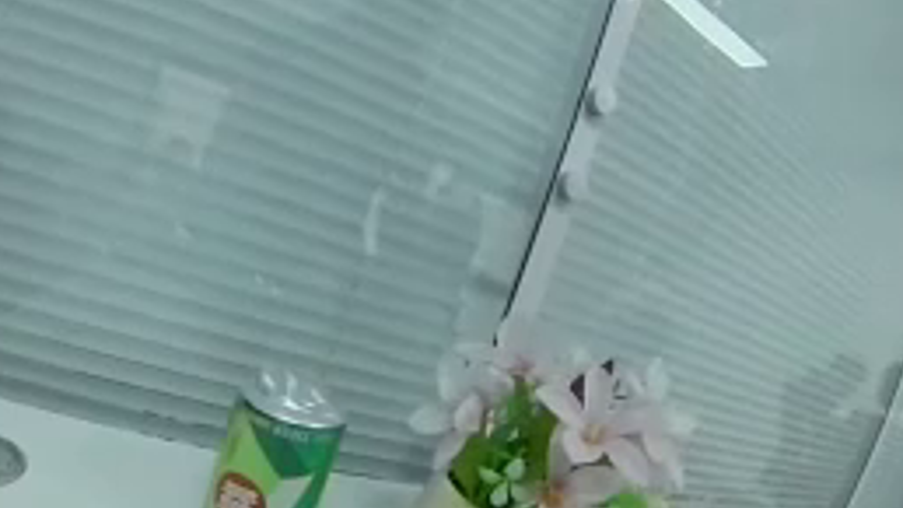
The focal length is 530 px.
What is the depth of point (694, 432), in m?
0.720
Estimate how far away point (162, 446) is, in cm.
39.0
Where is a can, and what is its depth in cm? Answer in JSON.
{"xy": [271, 471], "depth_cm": 26.8}
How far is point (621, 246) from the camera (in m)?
0.586
